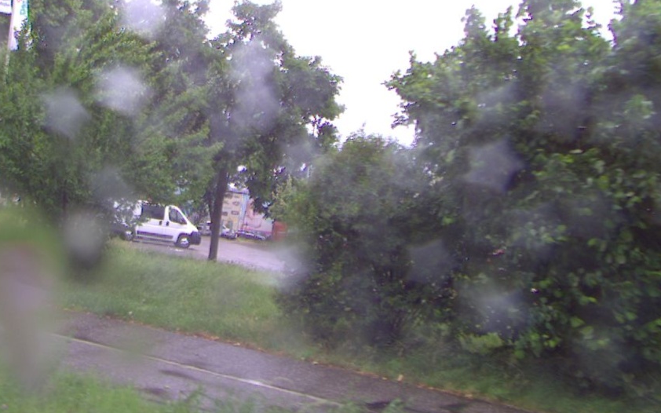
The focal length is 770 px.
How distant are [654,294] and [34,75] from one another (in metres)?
9.81

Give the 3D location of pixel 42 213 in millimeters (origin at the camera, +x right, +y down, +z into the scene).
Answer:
(-5124, 100, 13224)

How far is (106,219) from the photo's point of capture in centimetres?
1374

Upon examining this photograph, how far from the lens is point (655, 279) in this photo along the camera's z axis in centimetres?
836

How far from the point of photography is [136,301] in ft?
38.7

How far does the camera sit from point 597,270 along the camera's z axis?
33.7 feet

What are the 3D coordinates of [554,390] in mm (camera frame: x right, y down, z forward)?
(2458, 2005, 9324)

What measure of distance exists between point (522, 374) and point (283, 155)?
11.8 m

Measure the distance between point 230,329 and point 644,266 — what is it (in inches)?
194

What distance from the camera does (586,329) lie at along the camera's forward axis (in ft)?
29.4

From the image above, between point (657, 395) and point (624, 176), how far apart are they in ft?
7.52

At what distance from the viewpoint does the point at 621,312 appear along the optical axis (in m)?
9.27

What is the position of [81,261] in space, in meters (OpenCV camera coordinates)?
(-4.49, 0.94, 13.47)

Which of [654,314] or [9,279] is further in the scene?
[9,279]

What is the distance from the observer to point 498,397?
29.2 ft

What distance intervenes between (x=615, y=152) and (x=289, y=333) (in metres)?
4.72

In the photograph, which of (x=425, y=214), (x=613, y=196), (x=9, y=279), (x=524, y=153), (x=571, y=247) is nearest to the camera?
(x=613, y=196)

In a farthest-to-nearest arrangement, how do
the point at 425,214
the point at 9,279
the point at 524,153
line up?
the point at 9,279 → the point at 425,214 → the point at 524,153

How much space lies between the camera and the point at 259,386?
25.3 ft

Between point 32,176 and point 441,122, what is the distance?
6932mm

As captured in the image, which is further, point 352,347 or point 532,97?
point 352,347

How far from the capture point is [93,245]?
13770 mm

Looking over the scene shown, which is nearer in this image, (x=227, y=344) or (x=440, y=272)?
(x=227, y=344)
